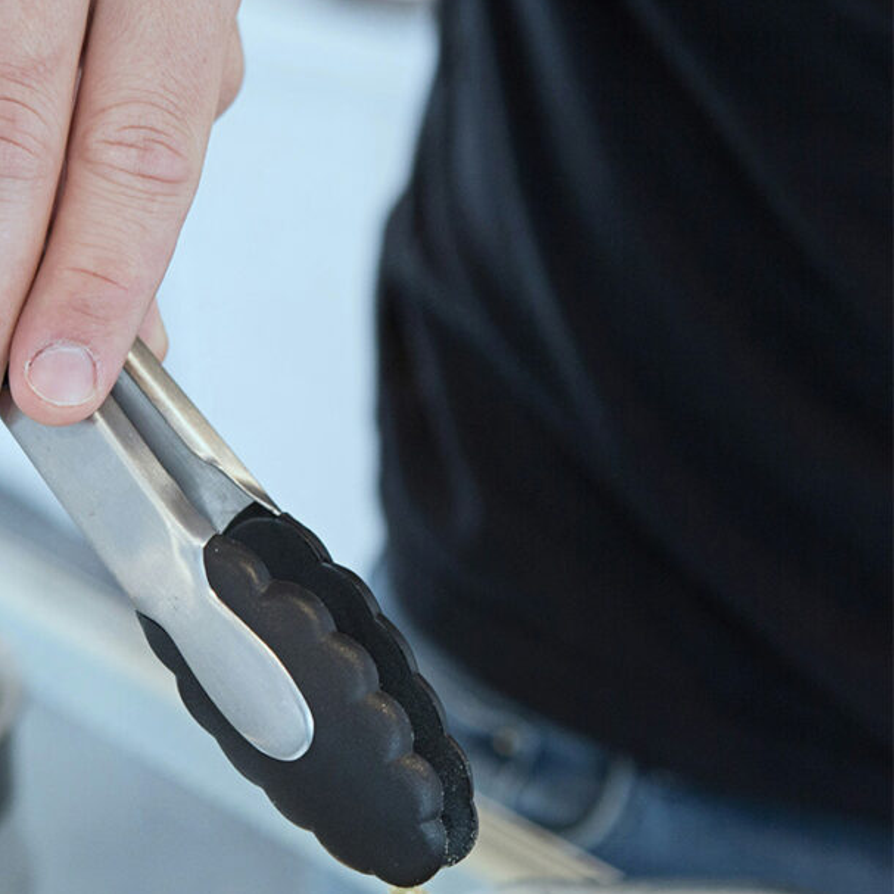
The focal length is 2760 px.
Estimate how far from the lens the black silicone tong tip at pixel (351, 698) is. Answer in inches.
14.9 inches

Estimate how far from the lens the spot at pixel (869, 289) is. Answer in inches.
25.1 inches

Estimate how far from the lens the stainless steel tong arm at pixel (165, 566) is. Answer in inches.
15.5 inches

